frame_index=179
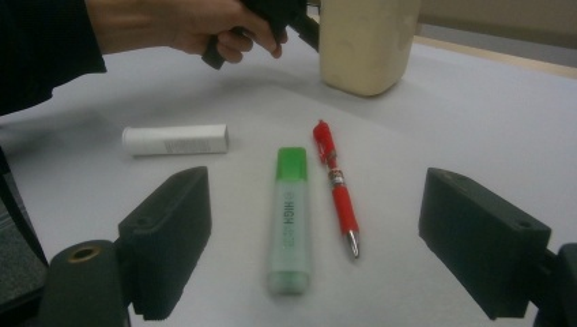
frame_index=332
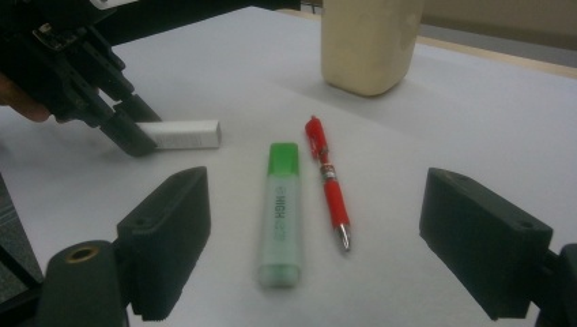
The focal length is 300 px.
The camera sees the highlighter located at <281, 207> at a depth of 194 mm.
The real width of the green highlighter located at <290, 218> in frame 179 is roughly 23 mm.
